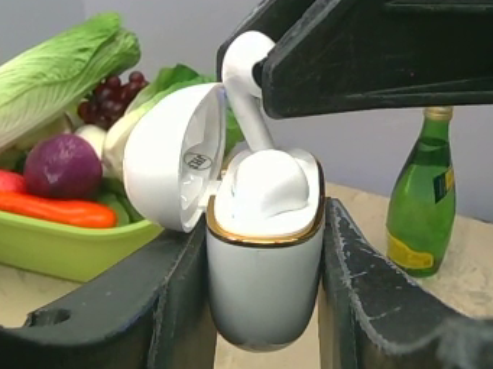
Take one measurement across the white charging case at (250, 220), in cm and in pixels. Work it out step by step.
Real span ~ 5.2 cm
Edge pixels: (167, 97), (311, 310)
Apparent span = sqrt((311 - 167)**2 + (310 - 97)**2) = 257 px
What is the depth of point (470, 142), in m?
0.731
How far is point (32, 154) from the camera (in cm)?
56.2
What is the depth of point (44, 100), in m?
0.617
